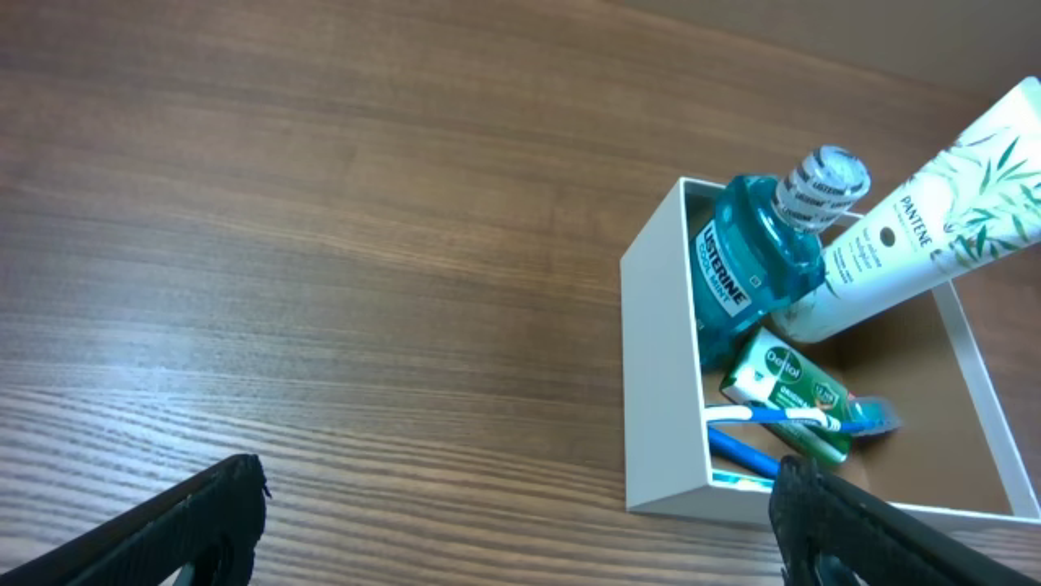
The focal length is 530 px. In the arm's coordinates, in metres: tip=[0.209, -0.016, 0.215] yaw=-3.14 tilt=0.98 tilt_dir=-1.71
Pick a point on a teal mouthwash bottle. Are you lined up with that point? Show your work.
Teal mouthwash bottle: pixel (752, 267)
Where the gripper would land if lowered vertically: (434, 551)
Error right in the picture ≈ 0.154 m
Error up in the picture ≈ 0.137 m
Picture right, in the arm's axes = (cos(yaw), sin(yaw)) = (cos(-3.14), sin(-3.14)) = (-1.000, -0.002)
Picture up, in the arm's axes = (-sin(yaw), cos(yaw)) = (0.002, -1.000)
Move = error right * picture right + error up * picture up = 0.154 * (-1.000, -0.002) + 0.137 * (0.002, -1.000) = (-0.154, -0.137) m
Goal = tip + move = (0.209, -0.016) + (-0.154, -0.137) = (0.055, -0.153) m
Length of the move = sqrt((-0.154)^2 + (-0.137)^2) = 0.206 m
Lined up (within 0.02 m)? 0.206 >= 0.02, so no
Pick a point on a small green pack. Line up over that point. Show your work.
Small green pack: pixel (788, 383)
Where the gripper would land if lowered vertically: (434, 551)
Error right in the picture ≈ 0.228 m
Error up in the picture ≈ 0.106 m
Picture right, in the arm's axes = (cos(yaw), sin(yaw)) = (cos(-3.14), sin(-3.14)) = (-1.000, -0.002)
Picture up, in the arm's axes = (-sin(yaw), cos(yaw)) = (0.002, -1.000)
Move = error right * picture right + error up * picture up = 0.228 * (-1.000, -0.002) + 0.106 * (0.002, -1.000) = (-0.228, -0.106) m
Goal = tip + move = (0.209, -0.016) + (-0.228, -0.106) = (-0.019, -0.122) m
Length of the move = sqrt((-0.228)^2 + (-0.106)^2) = 0.251 m
Lined up already (within 0.02 m)? 0.251 >= 0.02, so no
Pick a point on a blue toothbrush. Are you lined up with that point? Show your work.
Blue toothbrush: pixel (799, 419)
Where the gripper would land if lowered vertically: (434, 551)
Error right in the picture ≈ 0.226 m
Error up in the picture ≈ 0.079 m
Picture right, in the arm's axes = (cos(yaw), sin(yaw)) = (cos(-3.14), sin(-3.14)) = (-1.000, -0.002)
Picture up, in the arm's axes = (-sin(yaw), cos(yaw)) = (0.002, -1.000)
Move = error right * picture right + error up * picture up = 0.226 * (-1.000, -0.002) + 0.079 * (0.002, -1.000) = (-0.226, -0.079) m
Goal = tip + move = (0.209, -0.016) + (-0.226, -0.079) = (-0.017, -0.095) m
Length of the move = sqrt((-0.226)^2 + (-0.079)^2) = 0.239 m
Lined up (within 0.02 m)? 0.239 >= 0.02, so no
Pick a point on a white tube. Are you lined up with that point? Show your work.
White tube: pixel (927, 220)
Where the gripper would land if lowered vertically: (434, 551)
Error right in the picture ≈ 0.241 m
Error up in the picture ≈ 0.157 m
Picture right, in the arm's axes = (cos(yaw), sin(yaw)) = (cos(-3.14), sin(-3.14)) = (-1.000, -0.002)
Picture up, in the arm's axes = (-sin(yaw), cos(yaw)) = (0.002, -1.000)
Move = error right * picture right + error up * picture up = 0.241 * (-1.000, -0.002) + 0.157 * (0.002, -1.000) = (-0.241, -0.157) m
Goal = tip + move = (0.209, -0.016) + (-0.241, -0.157) = (-0.032, -0.173) m
Length of the move = sqrt((-0.241)^2 + (-0.157)^2) = 0.288 m
Lined up (within 0.02 m)? 0.288 >= 0.02, so no
